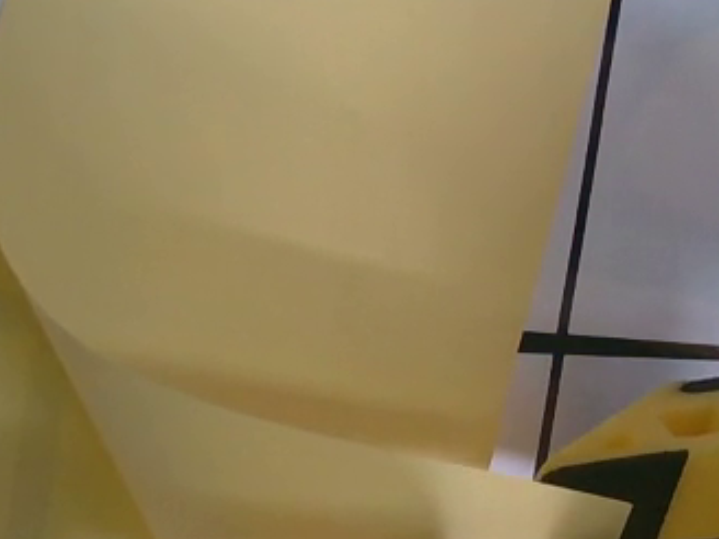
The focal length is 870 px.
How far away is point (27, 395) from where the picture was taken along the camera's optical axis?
0.299ft

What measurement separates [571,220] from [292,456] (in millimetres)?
81

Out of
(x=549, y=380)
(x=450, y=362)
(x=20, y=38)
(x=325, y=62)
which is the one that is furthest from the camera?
(x=549, y=380)

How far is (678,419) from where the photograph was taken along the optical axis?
134mm

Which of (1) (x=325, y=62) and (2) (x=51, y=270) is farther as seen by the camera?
(1) (x=325, y=62)

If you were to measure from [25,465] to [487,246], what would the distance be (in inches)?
3.11

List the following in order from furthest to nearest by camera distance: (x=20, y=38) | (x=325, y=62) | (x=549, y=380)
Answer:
(x=549, y=380), (x=325, y=62), (x=20, y=38)

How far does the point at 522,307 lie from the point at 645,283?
4.7cm

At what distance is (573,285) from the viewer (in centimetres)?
16.4

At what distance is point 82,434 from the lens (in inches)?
3.77

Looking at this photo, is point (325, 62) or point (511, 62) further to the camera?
point (511, 62)

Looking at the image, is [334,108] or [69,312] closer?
[69,312]

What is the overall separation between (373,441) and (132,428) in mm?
42

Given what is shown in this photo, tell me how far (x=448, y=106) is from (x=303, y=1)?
0.031 meters

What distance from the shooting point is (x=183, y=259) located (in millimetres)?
102

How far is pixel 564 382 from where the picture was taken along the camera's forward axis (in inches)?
6.52

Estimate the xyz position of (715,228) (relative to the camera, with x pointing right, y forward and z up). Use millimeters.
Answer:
(88, 208, 10)

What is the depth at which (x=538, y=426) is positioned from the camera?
0.161 metres

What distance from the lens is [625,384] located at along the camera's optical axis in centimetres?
18.5

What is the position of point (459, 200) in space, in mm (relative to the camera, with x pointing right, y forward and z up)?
(16, 136, 11)

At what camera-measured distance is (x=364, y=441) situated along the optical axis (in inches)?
5.02

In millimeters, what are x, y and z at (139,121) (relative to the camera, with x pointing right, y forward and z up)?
(-23, 96, 16)

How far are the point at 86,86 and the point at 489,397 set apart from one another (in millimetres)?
86
